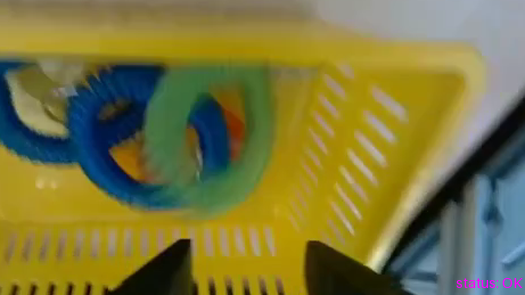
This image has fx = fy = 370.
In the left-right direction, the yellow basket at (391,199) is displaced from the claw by 4.0 cm right.
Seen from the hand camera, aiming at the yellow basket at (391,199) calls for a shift up.
